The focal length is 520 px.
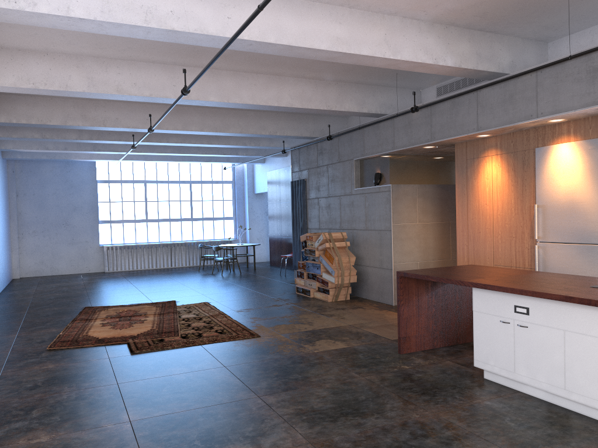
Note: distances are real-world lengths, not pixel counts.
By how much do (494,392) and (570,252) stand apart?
103 inches

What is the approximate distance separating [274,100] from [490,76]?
342cm

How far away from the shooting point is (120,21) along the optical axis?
479 cm

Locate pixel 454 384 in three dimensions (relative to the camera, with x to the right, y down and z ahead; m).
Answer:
(1.25, 1.41, 4.87)

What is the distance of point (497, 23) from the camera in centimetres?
647

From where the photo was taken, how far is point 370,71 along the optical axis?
847 cm

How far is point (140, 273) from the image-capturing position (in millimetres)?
15922

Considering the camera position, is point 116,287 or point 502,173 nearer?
point 502,173

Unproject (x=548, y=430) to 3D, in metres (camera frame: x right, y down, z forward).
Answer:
(1.67, 1.44, 3.81)

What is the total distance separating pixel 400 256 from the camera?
30.2 ft

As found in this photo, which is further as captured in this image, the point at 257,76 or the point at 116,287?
the point at 116,287

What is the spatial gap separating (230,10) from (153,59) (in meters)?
2.74

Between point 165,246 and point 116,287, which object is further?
point 165,246

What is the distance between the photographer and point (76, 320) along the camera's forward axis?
8423 millimetres

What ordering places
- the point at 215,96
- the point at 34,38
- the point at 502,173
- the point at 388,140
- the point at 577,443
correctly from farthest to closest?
the point at 388,140 > the point at 215,96 > the point at 502,173 > the point at 34,38 > the point at 577,443

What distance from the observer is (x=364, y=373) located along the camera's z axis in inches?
208

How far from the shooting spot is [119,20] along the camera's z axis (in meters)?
4.79

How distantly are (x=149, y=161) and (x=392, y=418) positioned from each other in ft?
45.2

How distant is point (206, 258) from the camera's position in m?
16.7

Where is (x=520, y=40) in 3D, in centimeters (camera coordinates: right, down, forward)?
(272, -266, 705)

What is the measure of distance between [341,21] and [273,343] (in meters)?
3.98

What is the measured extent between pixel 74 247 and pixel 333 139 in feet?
33.3

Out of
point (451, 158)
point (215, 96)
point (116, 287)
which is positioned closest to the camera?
point (215, 96)
